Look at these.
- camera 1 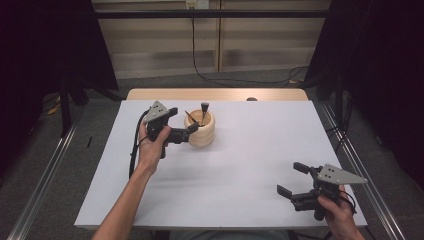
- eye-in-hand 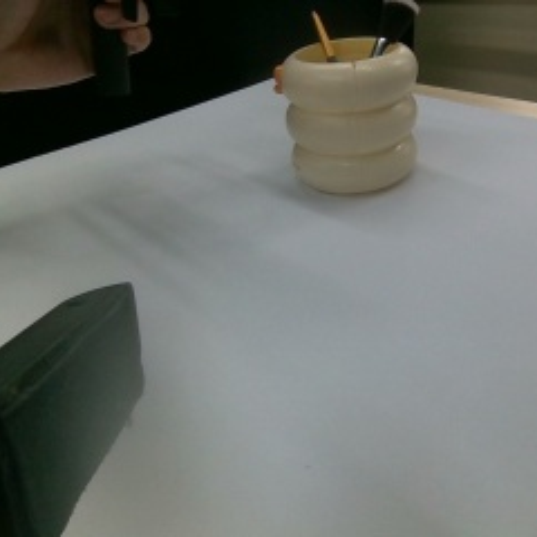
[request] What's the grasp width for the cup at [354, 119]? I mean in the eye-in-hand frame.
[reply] About 3.8 in, judging by the image.
